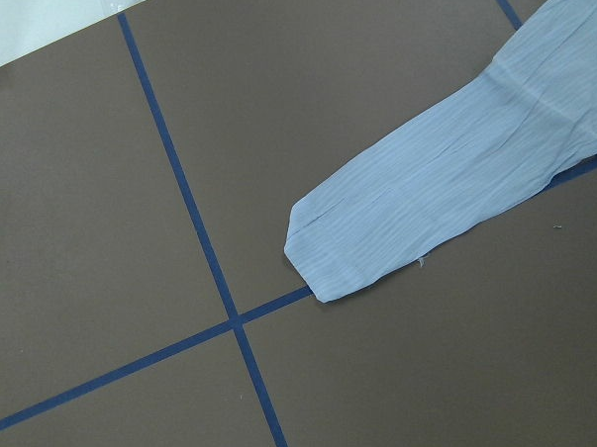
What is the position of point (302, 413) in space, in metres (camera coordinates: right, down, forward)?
(0.004, 0.179, 0.432)

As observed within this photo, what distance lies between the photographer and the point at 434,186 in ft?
1.52

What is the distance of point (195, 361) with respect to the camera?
1.488 feet

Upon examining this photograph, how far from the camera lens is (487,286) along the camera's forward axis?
43.8 centimetres

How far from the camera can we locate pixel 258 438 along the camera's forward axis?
1.414 ft

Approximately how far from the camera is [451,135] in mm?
475

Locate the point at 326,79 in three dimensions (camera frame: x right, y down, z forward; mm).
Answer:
(31, -159, 507)

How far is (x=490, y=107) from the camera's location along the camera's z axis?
47.7 centimetres

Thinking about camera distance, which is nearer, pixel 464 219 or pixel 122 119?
pixel 464 219

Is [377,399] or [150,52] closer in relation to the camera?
[377,399]

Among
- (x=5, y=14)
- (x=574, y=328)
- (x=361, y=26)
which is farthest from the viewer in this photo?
(x=5, y=14)

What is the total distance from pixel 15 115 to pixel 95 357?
303 mm

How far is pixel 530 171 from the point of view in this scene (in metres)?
0.46

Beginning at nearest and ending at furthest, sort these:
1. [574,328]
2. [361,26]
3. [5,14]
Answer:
[574,328] < [361,26] < [5,14]

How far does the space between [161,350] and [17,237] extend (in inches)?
8.28

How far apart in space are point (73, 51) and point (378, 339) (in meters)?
0.48

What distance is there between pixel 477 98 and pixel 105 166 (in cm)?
40.9

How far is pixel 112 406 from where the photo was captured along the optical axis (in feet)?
1.48

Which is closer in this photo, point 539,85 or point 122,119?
point 539,85

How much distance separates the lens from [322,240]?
1.519 ft

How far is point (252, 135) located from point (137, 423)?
0.31m

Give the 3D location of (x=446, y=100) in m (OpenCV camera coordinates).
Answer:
(0.156, -0.130, 0.485)

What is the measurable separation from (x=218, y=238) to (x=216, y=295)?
5.8 centimetres
